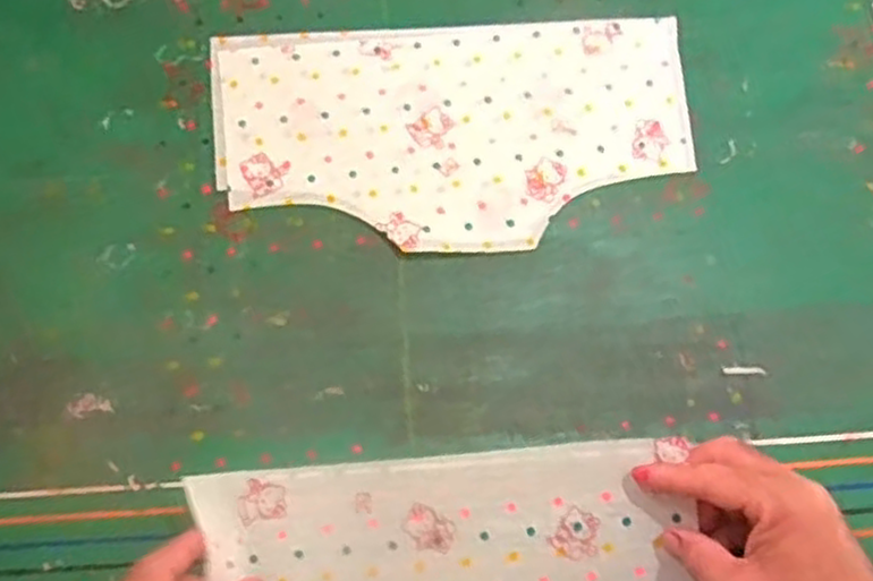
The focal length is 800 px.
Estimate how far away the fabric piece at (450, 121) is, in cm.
56.0
